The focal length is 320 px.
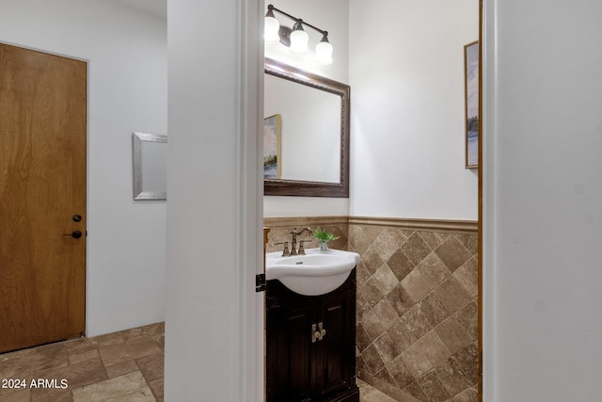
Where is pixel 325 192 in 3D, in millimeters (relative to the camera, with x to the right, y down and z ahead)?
(180, -61, 2311)

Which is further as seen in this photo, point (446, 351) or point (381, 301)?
point (381, 301)

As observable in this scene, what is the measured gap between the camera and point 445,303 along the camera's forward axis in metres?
1.85

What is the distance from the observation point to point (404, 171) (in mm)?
2100

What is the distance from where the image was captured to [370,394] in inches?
82.7

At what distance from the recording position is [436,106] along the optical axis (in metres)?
1.93

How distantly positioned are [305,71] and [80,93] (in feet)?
6.45

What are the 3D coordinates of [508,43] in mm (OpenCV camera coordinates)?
(307, -232, 474)

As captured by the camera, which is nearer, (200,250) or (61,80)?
(200,250)

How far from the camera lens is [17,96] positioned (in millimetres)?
2475

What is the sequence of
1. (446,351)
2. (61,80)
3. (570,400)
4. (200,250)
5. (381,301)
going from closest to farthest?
(570,400), (200,250), (446,351), (381,301), (61,80)

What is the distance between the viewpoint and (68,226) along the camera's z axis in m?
2.68

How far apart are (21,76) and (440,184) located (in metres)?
3.19

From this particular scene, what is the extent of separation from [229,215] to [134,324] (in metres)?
2.53

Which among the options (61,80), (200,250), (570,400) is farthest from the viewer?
(61,80)

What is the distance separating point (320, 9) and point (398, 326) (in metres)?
2.24

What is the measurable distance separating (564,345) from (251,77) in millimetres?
1023

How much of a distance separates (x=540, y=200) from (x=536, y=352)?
0.21 meters

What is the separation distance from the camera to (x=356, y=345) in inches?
91.5

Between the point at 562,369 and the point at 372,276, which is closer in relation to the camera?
the point at 562,369

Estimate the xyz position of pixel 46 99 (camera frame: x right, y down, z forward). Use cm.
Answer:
(-205, -82, 259)

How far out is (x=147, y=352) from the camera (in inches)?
99.0

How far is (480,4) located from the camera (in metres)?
0.56
